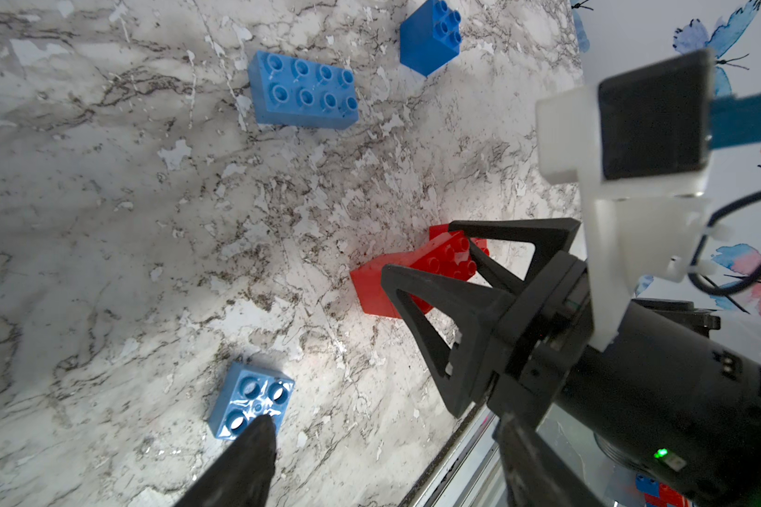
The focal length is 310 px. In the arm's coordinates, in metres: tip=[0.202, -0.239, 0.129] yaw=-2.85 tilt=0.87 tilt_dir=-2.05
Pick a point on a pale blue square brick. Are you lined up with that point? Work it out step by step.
Pale blue square brick: pixel (246, 394)
Spot straight below the gripper: (255, 357)
Offset right in the picture ≈ -0.010 m
Offset up in the picture ≈ -0.014 m
Picture right, in the arm's axes = (cos(yaw), sin(yaw)) = (cos(-2.85), sin(-2.85)) = (-0.958, -0.287)
Picture up, in the arm's axes = (-sin(yaw), cos(yaw)) = (0.287, -0.958)
Move = offset right × picture right + offset up × picture up = -0.010 × (-0.958, -0.287) + (-0.014) × (0.287, -0.958) = (0.006, 0.016) m
Goal = tip + move = (0.202, -0.239) + (0.006, 0.016) = (0.208, -0.223) m
Length of the move = √(0.006² + 0.016²) = 0.017 m
Lined up (within 0.02 m)? 0.017 < 0.02, so yes
